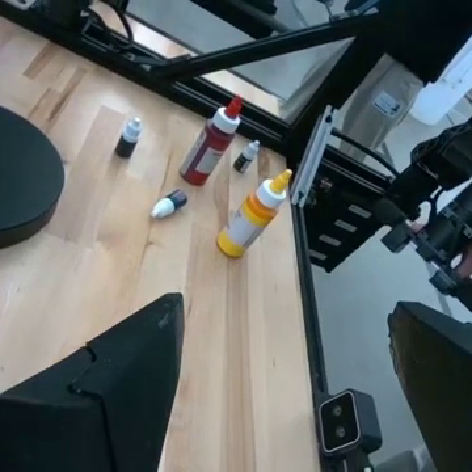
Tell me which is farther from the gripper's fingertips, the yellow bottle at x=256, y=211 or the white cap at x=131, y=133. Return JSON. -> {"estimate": "white cap"}
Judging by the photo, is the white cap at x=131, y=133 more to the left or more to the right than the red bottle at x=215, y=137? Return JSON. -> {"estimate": "left"}
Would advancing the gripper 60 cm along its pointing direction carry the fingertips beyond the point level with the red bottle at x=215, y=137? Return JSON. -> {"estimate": true}
